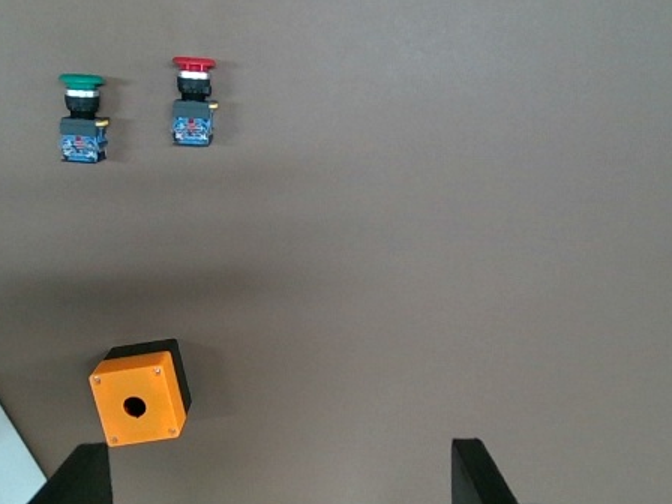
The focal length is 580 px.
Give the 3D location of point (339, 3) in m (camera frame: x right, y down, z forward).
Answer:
(0.003, -0.225, 0.521)

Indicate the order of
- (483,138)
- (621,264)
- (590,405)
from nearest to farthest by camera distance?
(483,138), (621,264), (590,405)

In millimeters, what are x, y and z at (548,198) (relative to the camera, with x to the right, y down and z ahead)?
(210, -53, 578)

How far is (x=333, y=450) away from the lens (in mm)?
646

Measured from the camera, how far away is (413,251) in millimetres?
587

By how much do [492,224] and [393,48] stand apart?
0.20 meters

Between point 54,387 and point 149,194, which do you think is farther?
point 54,387

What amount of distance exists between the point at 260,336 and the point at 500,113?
32.7 cm

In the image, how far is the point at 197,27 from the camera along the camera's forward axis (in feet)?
1.71

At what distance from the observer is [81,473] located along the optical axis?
0.13m

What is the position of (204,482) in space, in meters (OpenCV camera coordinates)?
(-0.148, 0.259, 0.651)

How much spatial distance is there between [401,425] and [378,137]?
0.31 meters

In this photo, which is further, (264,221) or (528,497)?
(528,497)

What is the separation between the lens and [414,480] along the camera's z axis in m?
0.66

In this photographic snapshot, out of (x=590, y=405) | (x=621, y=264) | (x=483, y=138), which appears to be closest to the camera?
(x=483, y=138)

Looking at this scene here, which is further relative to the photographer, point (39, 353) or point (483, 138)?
point (39, 353)

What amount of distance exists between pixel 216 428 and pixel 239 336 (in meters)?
0.11

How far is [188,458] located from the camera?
0.64 metres

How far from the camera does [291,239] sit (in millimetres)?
579

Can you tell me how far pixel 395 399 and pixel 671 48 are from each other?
439 mm

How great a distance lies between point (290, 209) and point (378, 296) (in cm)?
12.8

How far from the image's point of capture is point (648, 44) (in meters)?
0.54

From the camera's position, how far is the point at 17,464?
0.60 metres
